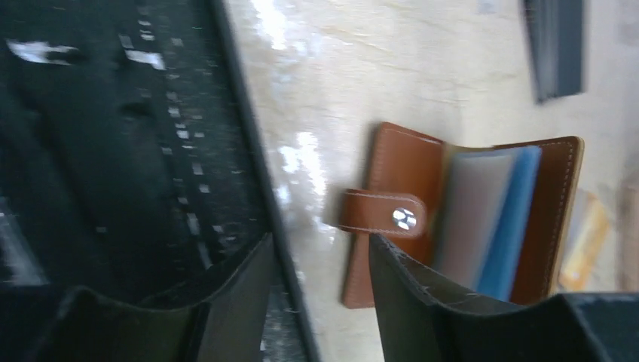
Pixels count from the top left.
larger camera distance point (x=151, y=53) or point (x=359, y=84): point (x=359, y=84)
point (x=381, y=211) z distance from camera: 16.7 cm
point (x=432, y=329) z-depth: 6.2 cm
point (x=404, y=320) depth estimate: 8.3 cm
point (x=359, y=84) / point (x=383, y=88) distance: 1.6 cm
